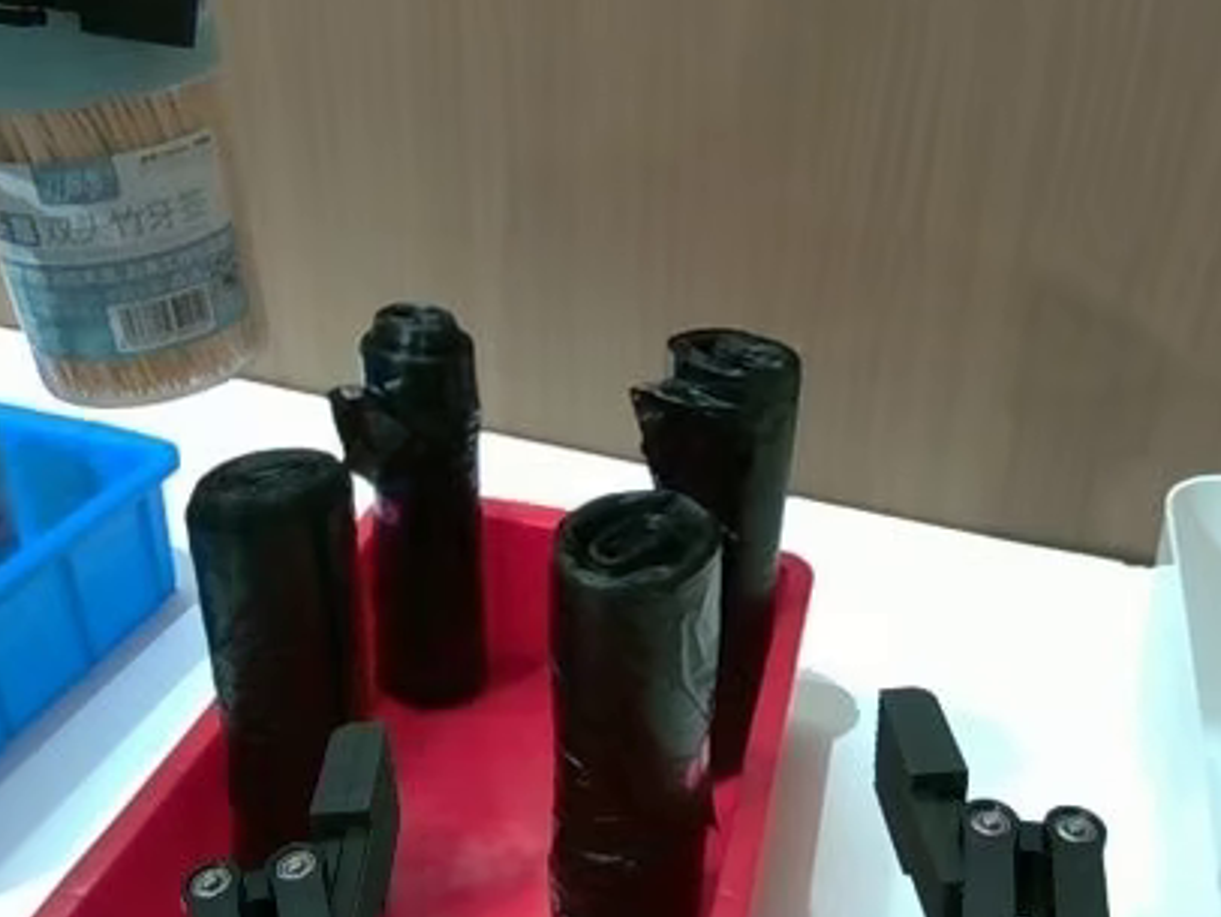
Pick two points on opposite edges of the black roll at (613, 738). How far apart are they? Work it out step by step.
True span ≈ 4.1 cm
Endpoints: (557, 738), (708, 738)
Span in pixels = 708 − 557 = 151 px
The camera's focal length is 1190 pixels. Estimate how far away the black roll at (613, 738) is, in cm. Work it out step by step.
Depth = focal length × true span / span in pixels = 1190 × 4.1 / 151 = 32.3 cm
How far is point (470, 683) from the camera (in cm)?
47.3
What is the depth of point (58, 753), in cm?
45.0
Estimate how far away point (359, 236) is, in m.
0.660
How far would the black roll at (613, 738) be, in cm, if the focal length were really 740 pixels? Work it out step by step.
Depth = focal length × true span / span in pixels = 740 × 4.1 / 151 = 20.1 cm
